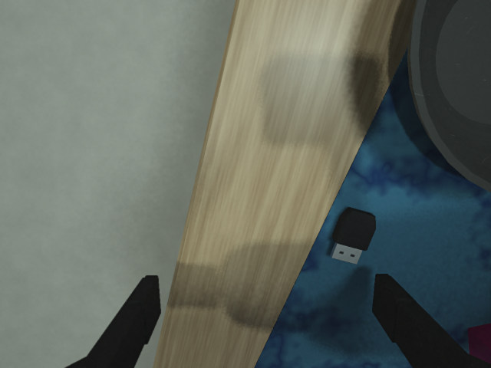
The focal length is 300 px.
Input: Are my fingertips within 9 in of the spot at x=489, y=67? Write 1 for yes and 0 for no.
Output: 1
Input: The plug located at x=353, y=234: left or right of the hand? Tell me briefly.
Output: Right.
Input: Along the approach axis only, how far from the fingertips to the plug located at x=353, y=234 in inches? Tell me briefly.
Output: Approximately 0.2 in.
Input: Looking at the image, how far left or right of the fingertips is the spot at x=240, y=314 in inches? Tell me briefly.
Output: From here, 0.5 in left.
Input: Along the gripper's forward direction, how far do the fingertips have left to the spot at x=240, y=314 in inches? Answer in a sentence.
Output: That'd be 0.6 in.
